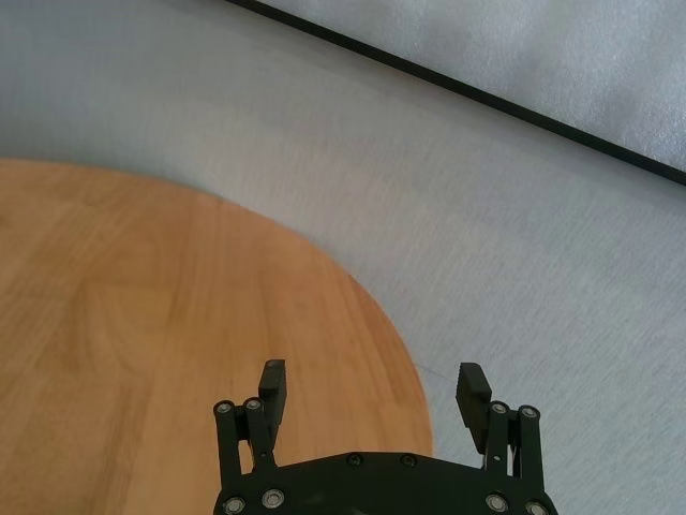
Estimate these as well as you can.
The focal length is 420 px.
Query: Find the depth of pixel (443, 231).
a) 87.8cm
b) 53.1cm
Result: b
Query: I'd like to know the distance between pixel (49, 371) and pixel (24, 288).
a) 9.5cm
b) 6.0cm
Result: a
Query: Tell me the depth offset from pixel (49, 371) to pixel (665, 161).
a) 26.7cm
b) 13.4cm
c) 6.7cm
d) 3.4cm
Result: b
Query: Compared with pixel (24, 288), is pixel (331, 60) closer to the camera?
a) No
b) Yes
Result: a
Query: what depth is pixel (414, 339) at
a) 60.2cm
b) 40.7cm
Result: a
Query: Compute the depth of pixel (165, 216) in camera coordinates.
a) 50.4cm
b) 24.5cm
c) 12.0cm
Result: a
Query: how far is pixel (414, 339) from pixel (665, 161) in real life
a) 35.6cm
b) 66.4cm
c) 123.7cm
d) 230.3cm
Result: a
